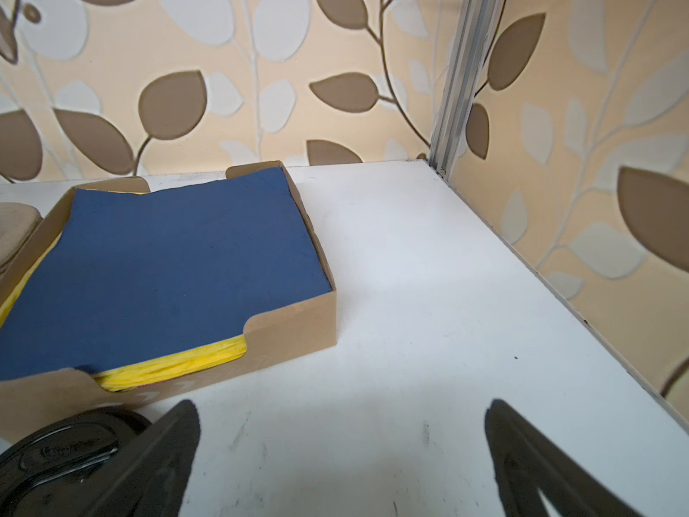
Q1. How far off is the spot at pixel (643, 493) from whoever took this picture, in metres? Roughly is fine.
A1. 0.17 m

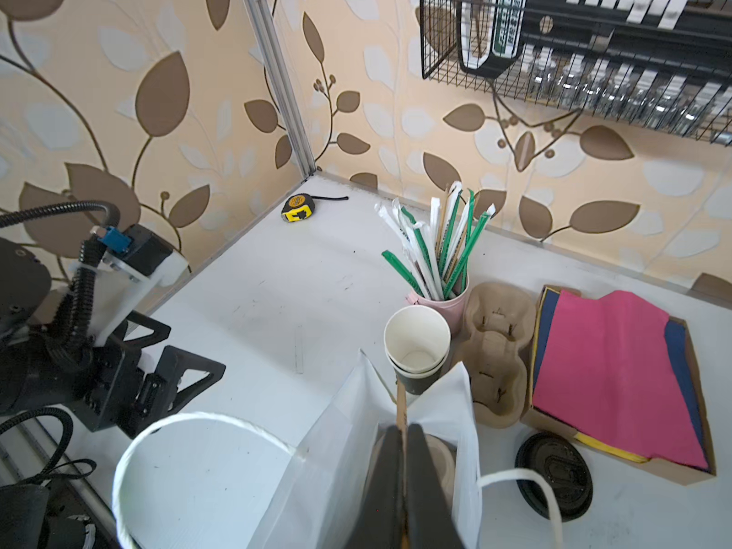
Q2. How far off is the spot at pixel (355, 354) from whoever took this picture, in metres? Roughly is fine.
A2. 0.55 m

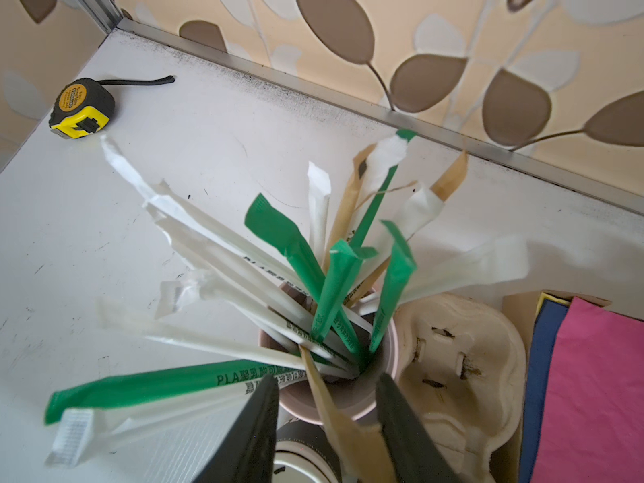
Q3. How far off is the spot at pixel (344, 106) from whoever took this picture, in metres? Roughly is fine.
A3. 0.37 m

